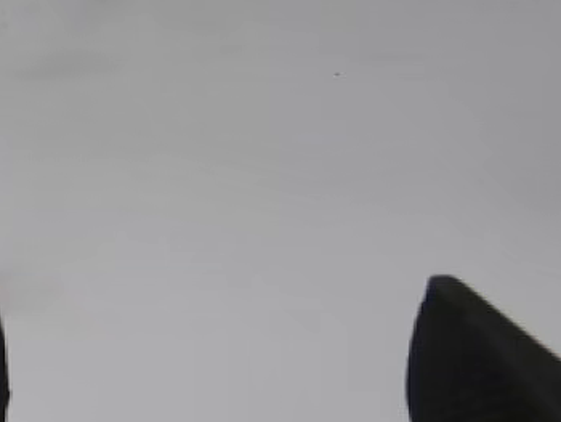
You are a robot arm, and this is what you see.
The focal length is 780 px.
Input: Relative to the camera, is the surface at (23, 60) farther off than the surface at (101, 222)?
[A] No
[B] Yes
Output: B
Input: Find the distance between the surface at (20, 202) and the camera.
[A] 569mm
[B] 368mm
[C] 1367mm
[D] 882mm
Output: B
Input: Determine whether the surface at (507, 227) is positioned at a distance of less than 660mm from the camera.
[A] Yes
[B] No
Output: A
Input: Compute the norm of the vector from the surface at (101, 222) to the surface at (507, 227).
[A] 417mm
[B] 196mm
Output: B
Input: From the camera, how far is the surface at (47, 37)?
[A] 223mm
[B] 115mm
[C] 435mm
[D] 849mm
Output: C
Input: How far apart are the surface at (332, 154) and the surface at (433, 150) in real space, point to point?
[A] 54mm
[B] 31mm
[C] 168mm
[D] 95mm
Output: A
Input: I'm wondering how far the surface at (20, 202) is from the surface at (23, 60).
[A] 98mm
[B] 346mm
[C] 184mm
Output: A
